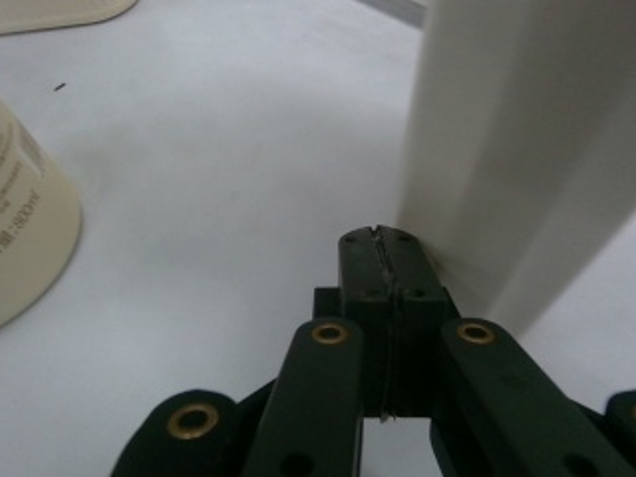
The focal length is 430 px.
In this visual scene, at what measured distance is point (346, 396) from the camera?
0.06 metres

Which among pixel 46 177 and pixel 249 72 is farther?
pixel 249 72

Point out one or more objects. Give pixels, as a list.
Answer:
- white bottle (553,140)

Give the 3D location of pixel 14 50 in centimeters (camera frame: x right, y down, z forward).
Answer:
(-15.4, -9.6, 22.5)

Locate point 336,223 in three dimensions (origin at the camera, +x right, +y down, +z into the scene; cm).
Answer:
(0.7, -0.5, 15.3)

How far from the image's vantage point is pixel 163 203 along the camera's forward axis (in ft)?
0.54

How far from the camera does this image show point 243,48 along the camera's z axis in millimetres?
212

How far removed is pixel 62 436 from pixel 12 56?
7.72 inches

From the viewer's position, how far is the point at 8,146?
0.12 meters

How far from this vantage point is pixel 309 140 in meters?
0.18

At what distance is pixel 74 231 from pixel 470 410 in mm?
144

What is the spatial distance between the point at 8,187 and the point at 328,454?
0.398ft

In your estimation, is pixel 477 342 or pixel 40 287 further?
pixel 40 287

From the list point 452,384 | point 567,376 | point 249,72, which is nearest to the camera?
point 452,384

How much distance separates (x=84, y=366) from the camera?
0.13 meters

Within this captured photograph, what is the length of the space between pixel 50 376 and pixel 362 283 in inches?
4.13

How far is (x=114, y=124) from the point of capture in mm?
190

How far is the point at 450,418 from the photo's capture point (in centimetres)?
7.0
